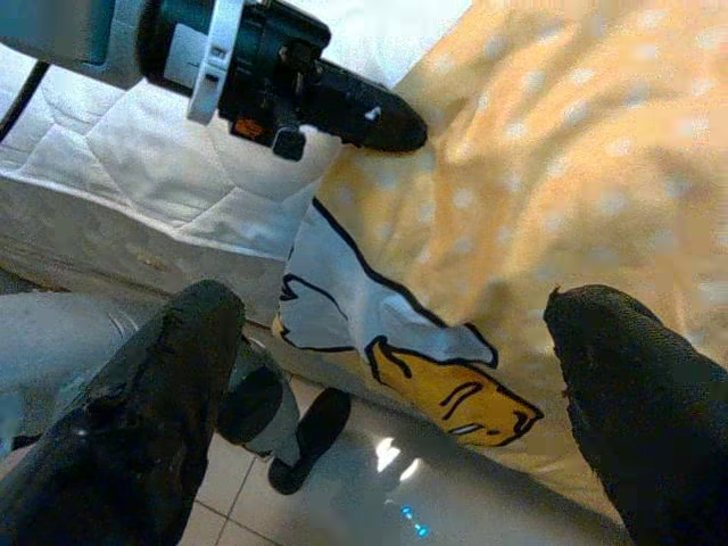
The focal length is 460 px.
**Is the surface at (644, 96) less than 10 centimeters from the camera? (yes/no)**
no

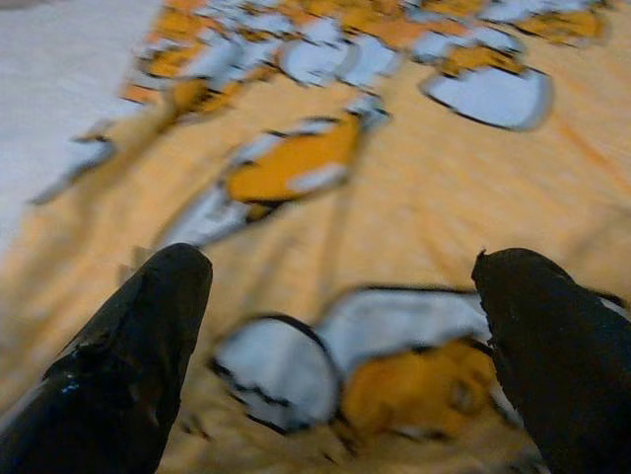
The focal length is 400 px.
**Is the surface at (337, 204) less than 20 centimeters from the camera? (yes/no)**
no

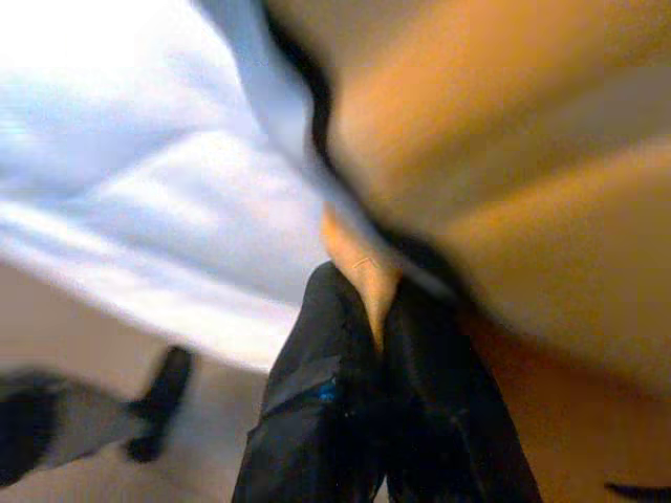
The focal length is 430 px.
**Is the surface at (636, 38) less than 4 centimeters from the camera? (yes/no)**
no

